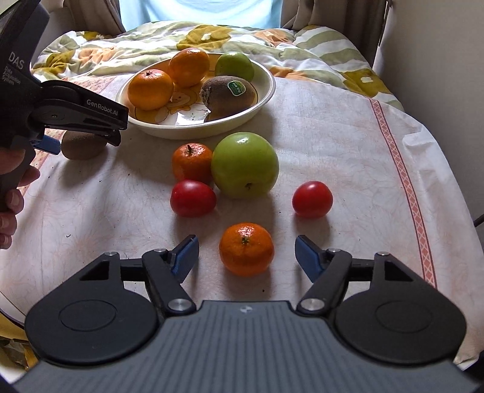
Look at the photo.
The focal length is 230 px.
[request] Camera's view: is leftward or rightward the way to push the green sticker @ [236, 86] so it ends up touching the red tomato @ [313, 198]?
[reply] rightward
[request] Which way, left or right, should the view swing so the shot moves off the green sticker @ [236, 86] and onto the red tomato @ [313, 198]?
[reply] right
